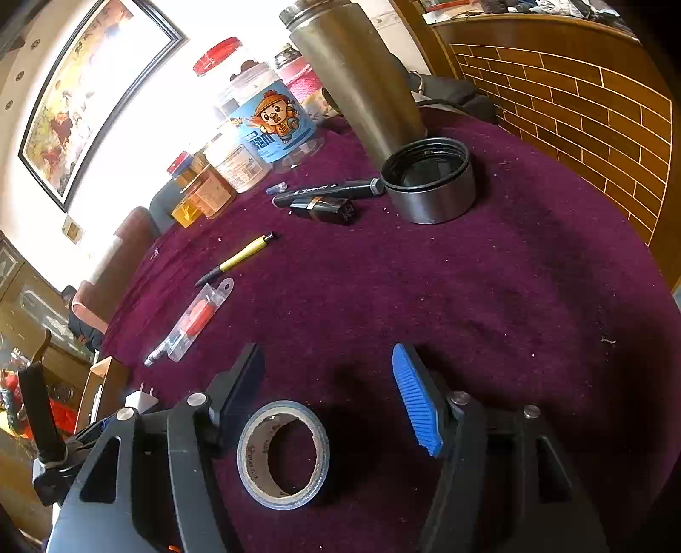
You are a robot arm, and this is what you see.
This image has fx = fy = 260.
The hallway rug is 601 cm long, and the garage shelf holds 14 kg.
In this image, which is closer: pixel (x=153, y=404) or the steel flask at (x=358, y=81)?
The steel flask at (x=358, y=81)

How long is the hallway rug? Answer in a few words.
601 cm

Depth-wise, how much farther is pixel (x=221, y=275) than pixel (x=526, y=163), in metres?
0.164 meters

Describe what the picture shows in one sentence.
A robot gripper is over a table with a dark purple cloth, which holds a roll of tape, pens, a metal flask and some plastic jars, with a framed picture on the wall behind.

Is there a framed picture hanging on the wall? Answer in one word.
Yes

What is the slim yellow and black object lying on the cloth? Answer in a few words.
A pen

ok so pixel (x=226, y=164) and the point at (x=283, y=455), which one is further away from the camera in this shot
Pixel (x=226, y=164)

